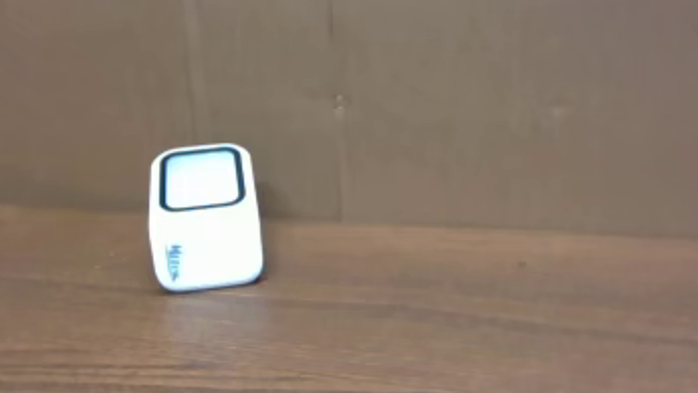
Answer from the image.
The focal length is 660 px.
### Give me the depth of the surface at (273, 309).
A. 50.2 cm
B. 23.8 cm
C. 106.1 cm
A. 50.2 cm

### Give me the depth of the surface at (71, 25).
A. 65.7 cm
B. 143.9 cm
A. 65.7 cm

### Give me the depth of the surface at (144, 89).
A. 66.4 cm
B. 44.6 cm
A. 66.4 cm

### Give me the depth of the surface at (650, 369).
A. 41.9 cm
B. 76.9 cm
A. 41.9 cm

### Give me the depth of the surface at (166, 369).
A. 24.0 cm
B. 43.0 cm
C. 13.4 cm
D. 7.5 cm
B. 43.0 cm

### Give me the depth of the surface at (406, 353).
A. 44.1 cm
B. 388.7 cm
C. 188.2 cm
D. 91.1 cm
A. 44.1 cm

